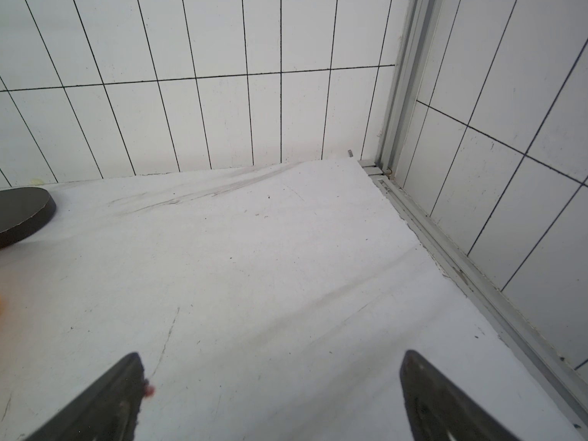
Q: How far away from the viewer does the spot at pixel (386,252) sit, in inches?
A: about 11.9in
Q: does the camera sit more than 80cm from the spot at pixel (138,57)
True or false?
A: false
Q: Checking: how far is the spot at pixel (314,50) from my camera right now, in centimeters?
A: about 39.2cm
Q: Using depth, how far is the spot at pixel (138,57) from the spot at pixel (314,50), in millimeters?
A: about 255mm
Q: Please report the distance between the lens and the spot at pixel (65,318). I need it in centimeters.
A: about 21.6cm
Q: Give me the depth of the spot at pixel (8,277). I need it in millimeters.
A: about 245mm
